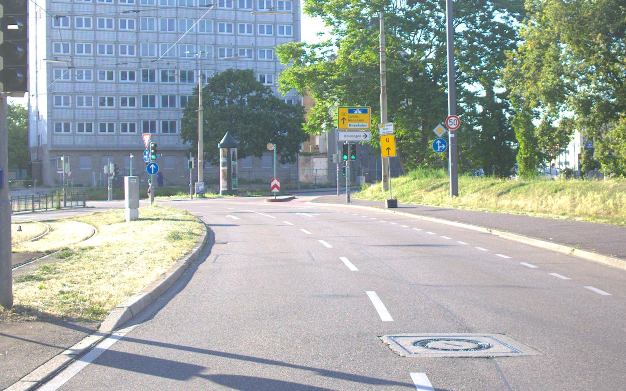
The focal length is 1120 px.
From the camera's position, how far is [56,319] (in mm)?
11436

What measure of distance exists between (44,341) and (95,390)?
8.12 feet

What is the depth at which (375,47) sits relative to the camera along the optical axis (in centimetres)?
7505

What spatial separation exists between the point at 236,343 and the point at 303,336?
793mm

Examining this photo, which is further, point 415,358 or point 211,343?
point 211,343

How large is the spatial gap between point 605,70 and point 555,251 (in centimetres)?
2658

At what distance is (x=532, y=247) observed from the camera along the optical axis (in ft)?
76.5

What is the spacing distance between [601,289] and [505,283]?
4.51 ft

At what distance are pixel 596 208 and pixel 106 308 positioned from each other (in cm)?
2189

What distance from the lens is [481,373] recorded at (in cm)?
886

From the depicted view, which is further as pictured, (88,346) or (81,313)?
(81,313)

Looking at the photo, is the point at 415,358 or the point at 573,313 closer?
the point at 415,358

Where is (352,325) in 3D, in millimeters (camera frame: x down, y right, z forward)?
(1328, 405, 11492)

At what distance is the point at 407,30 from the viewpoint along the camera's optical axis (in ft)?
246

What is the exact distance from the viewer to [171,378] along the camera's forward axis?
8.57 metres

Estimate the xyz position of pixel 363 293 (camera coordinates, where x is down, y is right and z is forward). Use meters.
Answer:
(1.27, 0.66, 14.60)

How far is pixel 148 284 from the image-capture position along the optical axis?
49.2ft

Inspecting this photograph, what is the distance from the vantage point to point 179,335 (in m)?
10.9

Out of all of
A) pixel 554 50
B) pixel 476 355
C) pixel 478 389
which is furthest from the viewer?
pixel 554 50

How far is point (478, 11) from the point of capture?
75.6 metres

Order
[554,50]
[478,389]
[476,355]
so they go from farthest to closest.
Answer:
[554,50] > [476,355] > [478,389]

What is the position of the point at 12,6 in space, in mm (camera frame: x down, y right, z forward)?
(-1945, -3106, 11526)

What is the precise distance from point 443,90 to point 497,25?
6.32 metres
